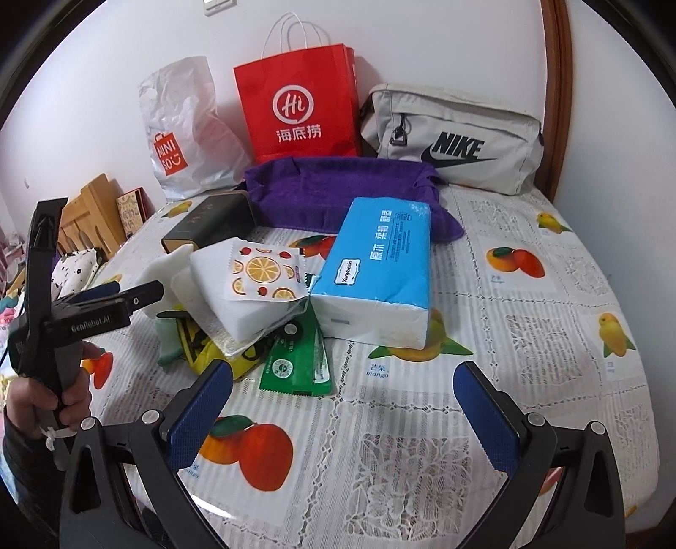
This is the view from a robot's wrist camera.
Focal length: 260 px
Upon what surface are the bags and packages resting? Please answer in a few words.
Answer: A table with a fruit-print tablecloth.
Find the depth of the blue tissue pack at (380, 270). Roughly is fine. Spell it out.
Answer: Eight inches.
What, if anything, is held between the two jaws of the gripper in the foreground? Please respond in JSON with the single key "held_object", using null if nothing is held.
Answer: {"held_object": null}
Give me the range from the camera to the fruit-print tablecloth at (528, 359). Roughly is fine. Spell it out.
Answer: Seven inches.
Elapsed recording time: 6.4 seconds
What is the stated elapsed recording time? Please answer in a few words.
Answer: 6.4 seconds
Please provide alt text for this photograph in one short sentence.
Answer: A gripper faces a table holding shopping bags, a grey Nike bag, a purple cloth and assorted packages.
